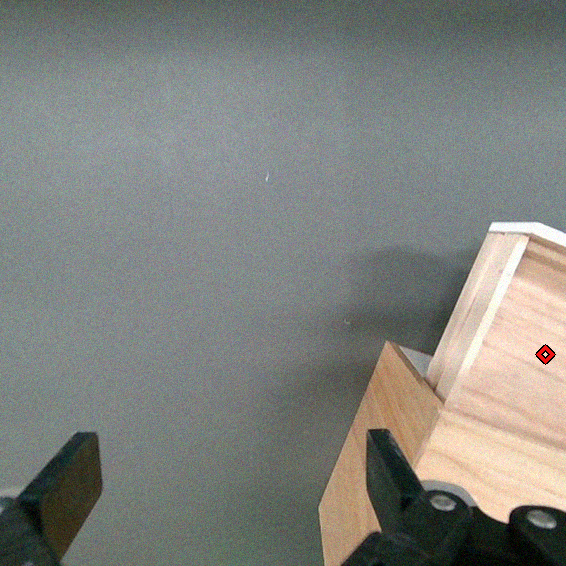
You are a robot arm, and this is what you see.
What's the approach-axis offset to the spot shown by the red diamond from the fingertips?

Around 29.7 cm.

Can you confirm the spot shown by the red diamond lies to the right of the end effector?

Yes.

